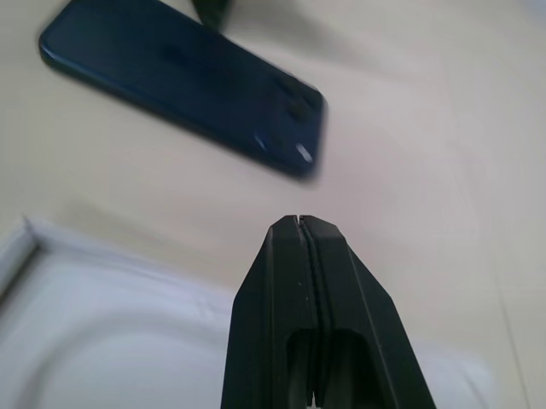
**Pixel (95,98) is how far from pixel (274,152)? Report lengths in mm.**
100 mm

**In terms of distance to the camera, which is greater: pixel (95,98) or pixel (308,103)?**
pixel (308,103)

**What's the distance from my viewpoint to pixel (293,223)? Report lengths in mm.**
82 mm

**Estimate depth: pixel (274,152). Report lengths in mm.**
202 mm

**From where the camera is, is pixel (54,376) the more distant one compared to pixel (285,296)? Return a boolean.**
true

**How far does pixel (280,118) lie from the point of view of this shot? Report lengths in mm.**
216 mm

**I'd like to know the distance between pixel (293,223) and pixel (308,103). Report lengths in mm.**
169 mm

